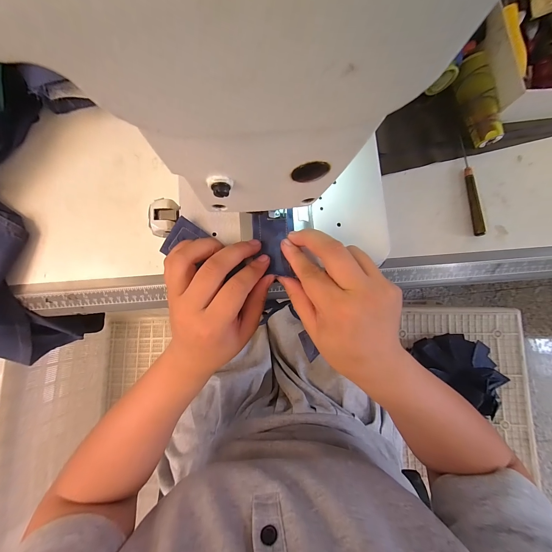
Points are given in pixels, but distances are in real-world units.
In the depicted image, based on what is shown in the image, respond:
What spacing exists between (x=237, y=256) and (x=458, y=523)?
0.935 ft

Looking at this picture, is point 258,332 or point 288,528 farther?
point 258,332

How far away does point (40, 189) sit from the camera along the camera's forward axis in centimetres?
33.2

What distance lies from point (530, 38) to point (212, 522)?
0.67 metres

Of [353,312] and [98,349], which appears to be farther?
[98,349]

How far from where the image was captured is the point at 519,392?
677 mm

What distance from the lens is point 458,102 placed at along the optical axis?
0.35 meters

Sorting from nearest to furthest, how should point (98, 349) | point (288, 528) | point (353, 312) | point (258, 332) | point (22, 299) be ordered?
point (353, 312) → point (288, 528) → point (22, 299) → point (258, 332) → point (98, 349)

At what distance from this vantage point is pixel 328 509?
0.21m

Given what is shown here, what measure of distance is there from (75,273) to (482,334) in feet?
3.05

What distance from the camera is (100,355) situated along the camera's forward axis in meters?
1.00

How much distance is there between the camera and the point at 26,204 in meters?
0.33

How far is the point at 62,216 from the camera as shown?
32.8cm

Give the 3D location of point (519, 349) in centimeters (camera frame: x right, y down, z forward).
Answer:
(67.0, 20.3, 69.7)

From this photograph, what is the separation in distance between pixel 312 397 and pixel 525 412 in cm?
66.7

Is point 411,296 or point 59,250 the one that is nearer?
point 59,250

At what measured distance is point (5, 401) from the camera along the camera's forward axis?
667mm

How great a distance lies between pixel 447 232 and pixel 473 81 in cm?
19.9

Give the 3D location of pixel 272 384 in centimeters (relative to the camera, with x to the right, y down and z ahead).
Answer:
(-0.6, 19.7, 45.9)

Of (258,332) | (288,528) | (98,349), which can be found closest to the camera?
(288,528)

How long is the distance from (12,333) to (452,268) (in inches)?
23.38

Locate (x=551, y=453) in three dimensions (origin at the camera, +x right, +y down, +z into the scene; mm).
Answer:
(1080, 693, 990)

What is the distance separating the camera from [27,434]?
71.4 cm
